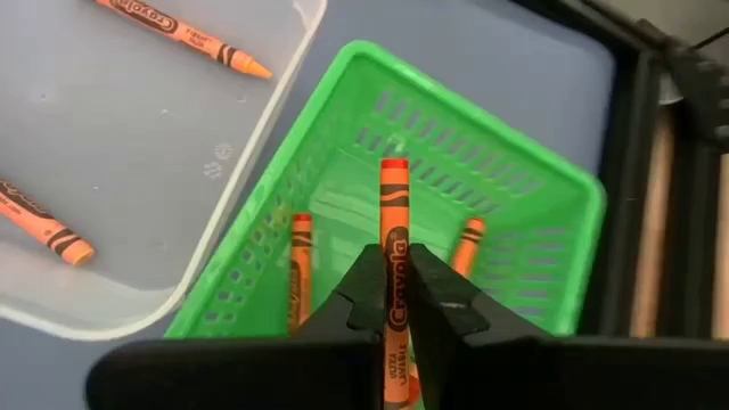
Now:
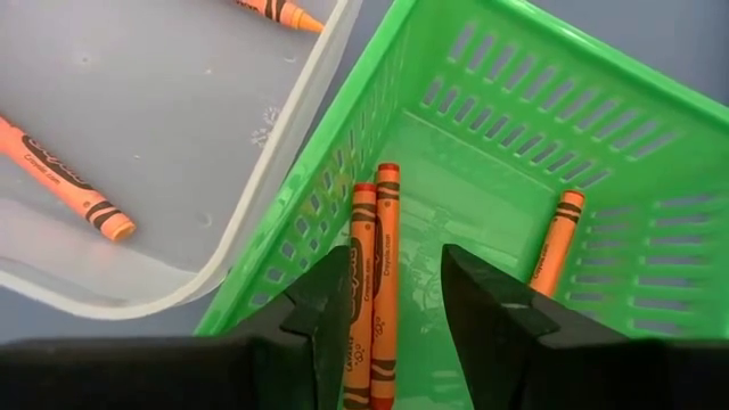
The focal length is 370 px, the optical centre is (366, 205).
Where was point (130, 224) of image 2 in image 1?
[90, 250]
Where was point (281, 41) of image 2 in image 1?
[232, 84]
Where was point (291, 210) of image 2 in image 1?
[237, 248]
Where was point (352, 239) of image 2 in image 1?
[292, 262]
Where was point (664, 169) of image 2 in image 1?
[537, 205]
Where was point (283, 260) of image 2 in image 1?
[230, 283]
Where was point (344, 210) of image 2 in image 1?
[284, 237]
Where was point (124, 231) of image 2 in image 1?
[85, 257]
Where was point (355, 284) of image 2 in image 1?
[295, 300]
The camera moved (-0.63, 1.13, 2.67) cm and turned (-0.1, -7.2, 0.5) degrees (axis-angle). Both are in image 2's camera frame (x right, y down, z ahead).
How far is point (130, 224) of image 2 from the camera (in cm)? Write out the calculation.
In image 1: (90, 250)
Lens distortion: small
Without the rotation = (90, 250) rotated by (0.1, 7.2, -0.5) degrees = (157, 248)
Disparity in x = 157 - 130 = 27 px
Pixels from centre = 157 - 366 = -209 px
Depth = (focal length · move right - pixels from centre · move ahead) / disparity = (370 · (-0.63) - (-209) · 2.67) / 27 = (-233.1 - (-558.03)) / 27 = 324.93 / 27 = 12.0 cm
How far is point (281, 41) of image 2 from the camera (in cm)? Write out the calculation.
In image 1: (232, 84)
Lens distortion: small
Without the rotation = (232, 84) rotated by (0.1, 7.2, -0.5) degrees = (282, 89)
Disparity in y = 89 - 41 = 48 px
Pixels from centre = 89 - 205 = -116 px
Depth = (focal length · move down - pixels from centre · move ahead) / disparity = (370 · 1.13 - (-116) · 2.67) / 48 = (418.1 - (-309.72)) / 48 = 727.82 / 48 = 15.2 cm
